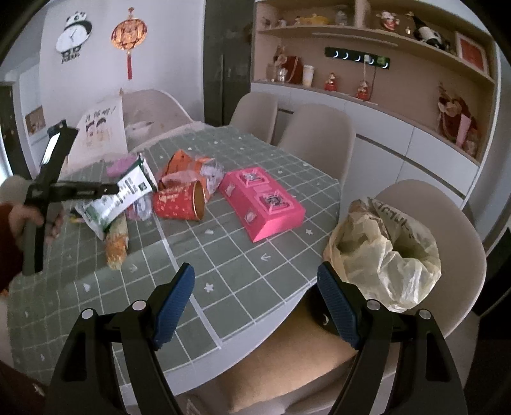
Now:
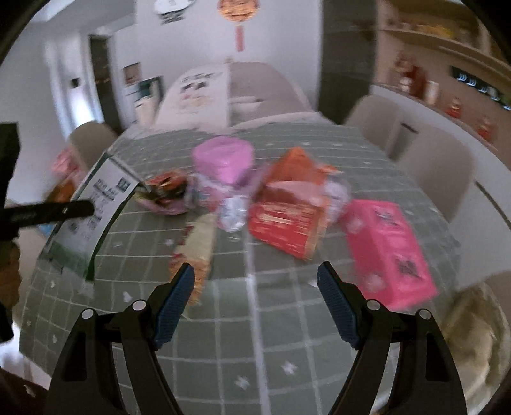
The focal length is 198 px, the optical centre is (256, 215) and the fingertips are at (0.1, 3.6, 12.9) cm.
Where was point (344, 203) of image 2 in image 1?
[217, 177]
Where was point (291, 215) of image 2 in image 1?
[177, 191]
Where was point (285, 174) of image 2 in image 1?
[172, 169]
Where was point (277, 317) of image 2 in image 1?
[190, 258]
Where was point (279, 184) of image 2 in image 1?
[168, 176]
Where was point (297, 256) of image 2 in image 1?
[192, 218]
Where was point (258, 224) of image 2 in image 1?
[159, 205]
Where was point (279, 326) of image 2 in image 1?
[193, 263]
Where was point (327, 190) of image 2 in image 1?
[203, 172]
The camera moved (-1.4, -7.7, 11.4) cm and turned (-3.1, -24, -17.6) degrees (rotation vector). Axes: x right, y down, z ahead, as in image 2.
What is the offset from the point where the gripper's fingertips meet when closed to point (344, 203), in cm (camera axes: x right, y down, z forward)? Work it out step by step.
Match in image 1: (217, 177)
Lens distortion: small
Corrected for the turn = (217, 177) rotated by (3.1, 24, 17.6) degrees = (316, 168)
Disparity in y = 168 - 203 = -35 px
Pixels from centre = 168 - 215 = -47 px
Depth = (focal length × move down - pixels from centre × move ahead) / disparity = (198 × (-7.7) - (-47) × 11.4) / (-35) = (-1524.6 - (-535.8)) / (-35) = -988.8 / (-35) = 28.3 cm
Right of the camera ≈ 13.5 cm
Down from the camera ≈ -1.8 cm
From the fingertips = (right, down, depth) - fingertips = (13.5, -1.8, 28.3) - (0.1, 3.6, 12.9) = (13.4, -5.4, 15.4) cm
Between the fingers? no
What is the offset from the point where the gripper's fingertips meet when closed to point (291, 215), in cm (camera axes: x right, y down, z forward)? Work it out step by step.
Match in image 1: (177, 191)
Lens distortion: too large to triangulate
Estimated depth ≈ 22.6 cm
Right of the camera = (x - centre x) × depth / focal length = (291 - 256) × 22.6 / 198 = 4.0 cm
Down from the camera = (y - centre y) × depth / focal length = (215 - 215) × 22.6 / 198 = 0.0 cm
From the fingertips = (right, down, depth) - fingertips = (4.0, 0.0, 22.6) - (0.1, 3.6, 12.9) = (3.9, -3.6, 9.7) cm
Between the fingers? no
